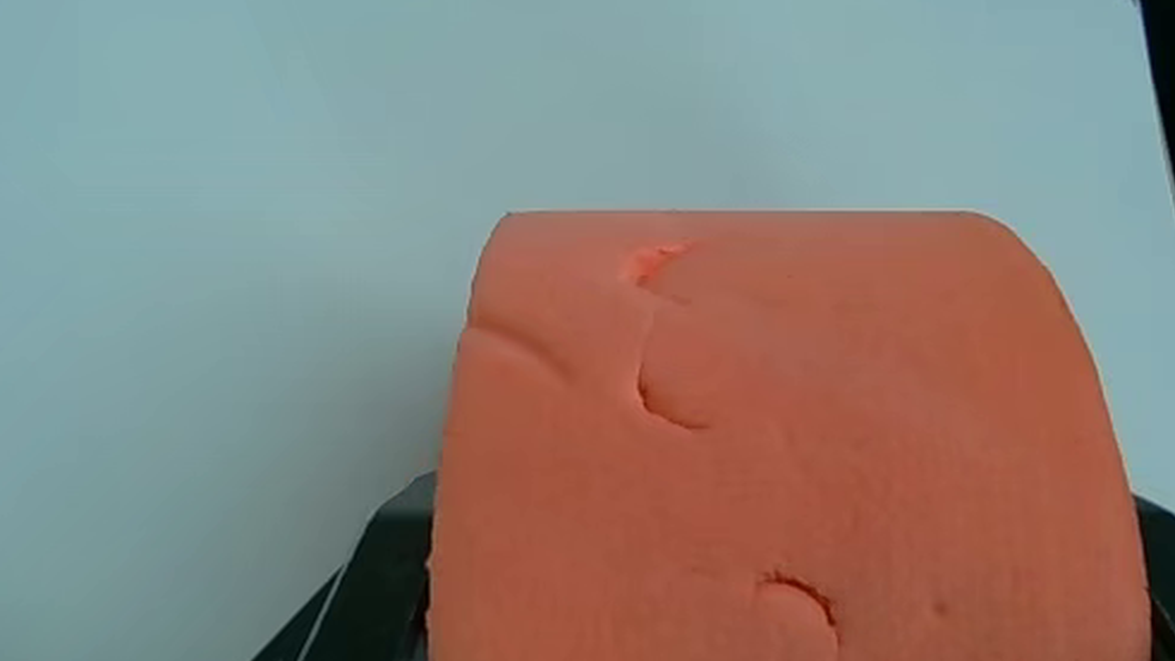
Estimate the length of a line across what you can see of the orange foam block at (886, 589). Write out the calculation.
True size: about 4.9 cm
Edge pixels: (431, 589), (1147, 589)
Apparent size = 1147 - 431 = 716 px
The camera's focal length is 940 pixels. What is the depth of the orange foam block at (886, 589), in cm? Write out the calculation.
Depth = focal length * true size / apparent size = 940 * 4.9 / 716 = 6.4 cm
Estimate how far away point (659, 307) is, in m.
0.075
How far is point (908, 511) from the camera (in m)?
0.065
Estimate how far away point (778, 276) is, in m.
0.079
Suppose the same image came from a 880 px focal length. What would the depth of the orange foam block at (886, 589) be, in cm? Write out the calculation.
Depth = focal length * true size / apparent size = 880 * 4.9 / 716 = 6.0 cm
